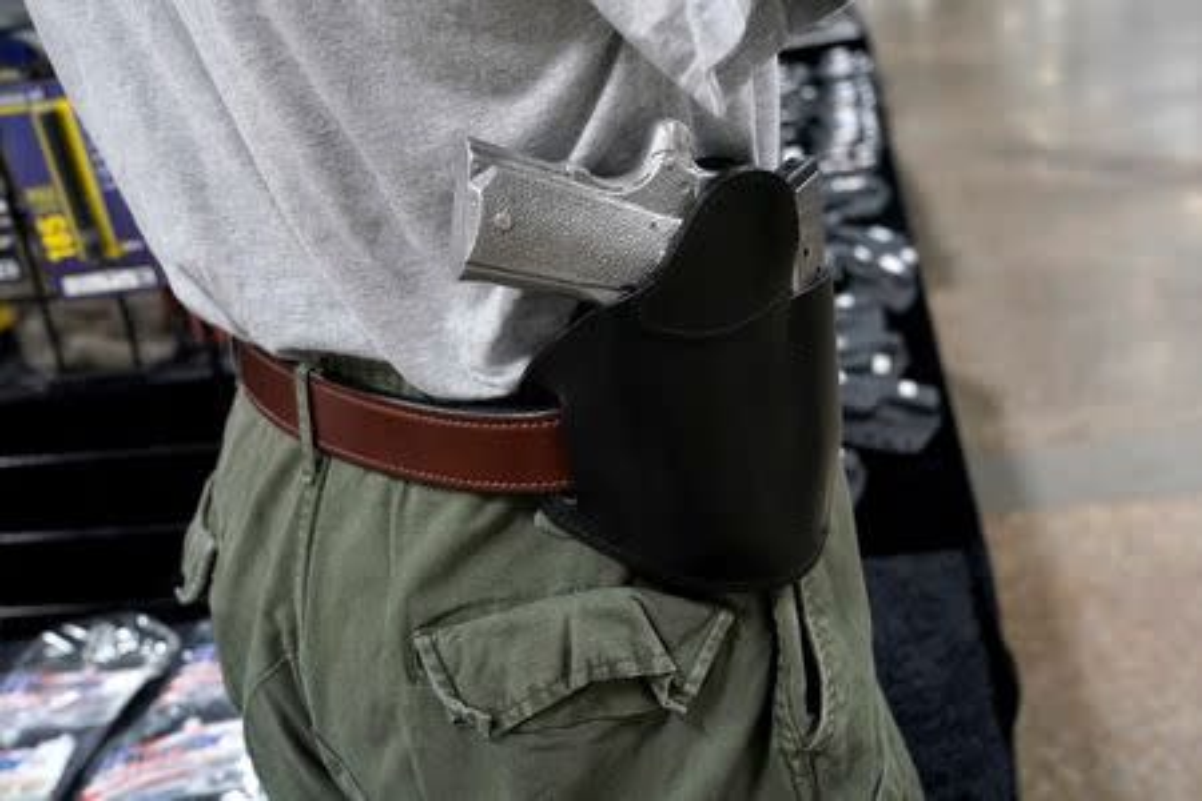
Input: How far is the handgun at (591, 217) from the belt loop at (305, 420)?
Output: Around 199 millimetres.
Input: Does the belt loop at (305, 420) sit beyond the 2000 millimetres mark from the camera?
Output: No.
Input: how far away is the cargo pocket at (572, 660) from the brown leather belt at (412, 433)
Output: Around 127 millimetres.
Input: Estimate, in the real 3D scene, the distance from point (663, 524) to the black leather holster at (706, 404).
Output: Around 59 millimetres.
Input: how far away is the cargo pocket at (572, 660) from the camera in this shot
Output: Around 855 millimetres.
